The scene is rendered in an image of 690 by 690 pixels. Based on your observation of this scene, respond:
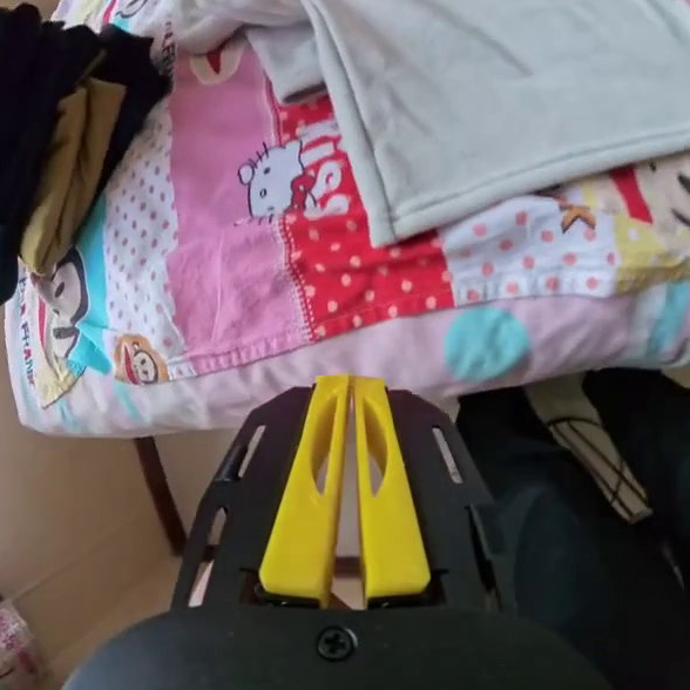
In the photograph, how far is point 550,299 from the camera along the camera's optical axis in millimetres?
229

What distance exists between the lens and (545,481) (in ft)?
1.286

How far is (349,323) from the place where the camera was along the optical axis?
0.276 metres

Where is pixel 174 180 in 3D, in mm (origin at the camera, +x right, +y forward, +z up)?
(-194, 329, 193)

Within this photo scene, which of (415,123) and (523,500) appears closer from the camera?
(415,123)

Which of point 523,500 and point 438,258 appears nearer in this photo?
point 438,258

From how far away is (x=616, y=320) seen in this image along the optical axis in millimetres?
219

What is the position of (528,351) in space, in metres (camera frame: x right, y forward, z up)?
(0.153, 0.251, -0.002)

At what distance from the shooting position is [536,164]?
0.225m

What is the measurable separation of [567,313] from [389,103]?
8.94 inches

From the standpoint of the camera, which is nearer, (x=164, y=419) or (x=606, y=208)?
(x=606, y=208)

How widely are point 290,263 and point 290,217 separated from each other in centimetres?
4.0

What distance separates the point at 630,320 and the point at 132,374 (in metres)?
0.506

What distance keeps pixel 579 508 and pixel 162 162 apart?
2.206 feet

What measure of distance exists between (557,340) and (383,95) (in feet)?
0.832

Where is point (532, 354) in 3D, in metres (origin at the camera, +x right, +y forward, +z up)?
(0.158, 0.253, -0.005)

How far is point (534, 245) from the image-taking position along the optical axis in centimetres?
22.2

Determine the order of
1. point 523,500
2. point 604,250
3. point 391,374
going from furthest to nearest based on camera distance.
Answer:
1. point 523,500
2. point 391,374
3. point 604,250

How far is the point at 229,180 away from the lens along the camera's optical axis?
313 mm

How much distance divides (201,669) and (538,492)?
1.541 feet

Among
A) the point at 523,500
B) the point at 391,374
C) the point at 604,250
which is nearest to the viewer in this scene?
the point at 604,250

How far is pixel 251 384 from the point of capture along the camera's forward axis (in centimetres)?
30.9

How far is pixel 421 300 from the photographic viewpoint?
260 mm
